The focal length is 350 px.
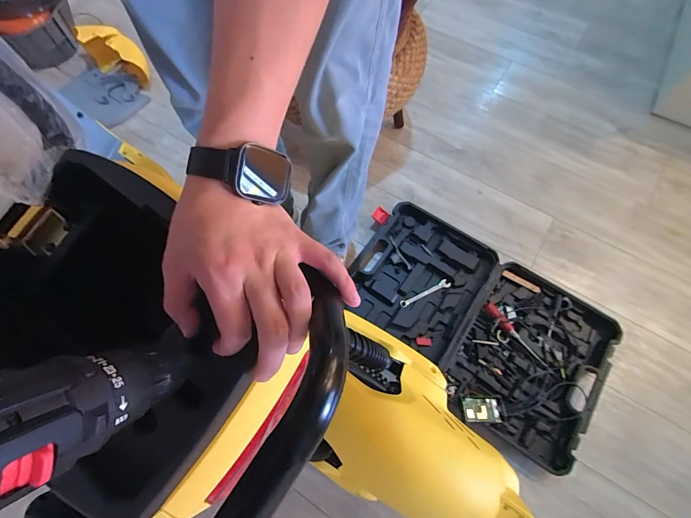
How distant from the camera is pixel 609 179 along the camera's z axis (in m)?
1.146

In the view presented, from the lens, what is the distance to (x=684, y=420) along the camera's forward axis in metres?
0.827

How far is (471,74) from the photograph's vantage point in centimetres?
133.5

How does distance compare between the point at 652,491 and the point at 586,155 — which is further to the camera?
the point at 586,155

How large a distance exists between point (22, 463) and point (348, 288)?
0.619 ft

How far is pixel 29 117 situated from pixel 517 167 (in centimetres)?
119.8

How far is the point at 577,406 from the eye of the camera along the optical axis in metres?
0.802

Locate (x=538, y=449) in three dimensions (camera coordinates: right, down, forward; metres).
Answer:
(0.442, 0.437, 0.791)

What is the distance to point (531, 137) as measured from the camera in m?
1.189

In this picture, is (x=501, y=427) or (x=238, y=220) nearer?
(x=238, y=220)

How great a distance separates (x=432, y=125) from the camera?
49.42 inches

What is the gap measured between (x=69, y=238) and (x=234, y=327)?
315 millimetres

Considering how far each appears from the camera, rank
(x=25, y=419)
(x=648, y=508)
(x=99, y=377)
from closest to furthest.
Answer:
1. (x=25, y=419)
2. (x=99, y=377)
3. (x=648, y=508)

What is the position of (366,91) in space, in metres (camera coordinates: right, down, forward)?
(0.035, -0.277, 0.569)

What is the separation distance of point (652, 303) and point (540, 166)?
51.0cm

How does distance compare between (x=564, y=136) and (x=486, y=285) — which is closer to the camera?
(x=486, y=285)

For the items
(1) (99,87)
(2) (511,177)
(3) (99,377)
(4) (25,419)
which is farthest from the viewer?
(1) (99,87)

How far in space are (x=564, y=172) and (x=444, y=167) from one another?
386 mm

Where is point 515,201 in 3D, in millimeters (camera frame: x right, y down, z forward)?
(531, -179, 1078)

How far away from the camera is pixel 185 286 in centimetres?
25.4

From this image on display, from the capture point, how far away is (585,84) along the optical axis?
4.183 ft

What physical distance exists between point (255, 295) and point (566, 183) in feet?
3.958

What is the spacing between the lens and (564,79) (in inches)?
50.59
